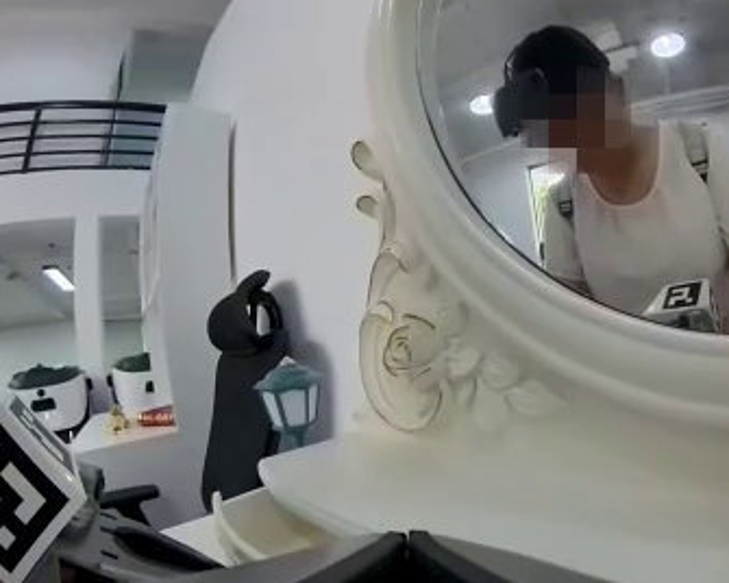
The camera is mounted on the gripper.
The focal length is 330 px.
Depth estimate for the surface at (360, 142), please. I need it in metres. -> 0.354
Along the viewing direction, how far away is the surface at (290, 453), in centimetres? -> 31.6
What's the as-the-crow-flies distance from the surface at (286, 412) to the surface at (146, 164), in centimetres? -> 411.9
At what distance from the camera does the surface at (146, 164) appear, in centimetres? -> 339.2
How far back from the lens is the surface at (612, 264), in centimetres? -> 18.4
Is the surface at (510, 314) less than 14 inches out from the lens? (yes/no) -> Yes.
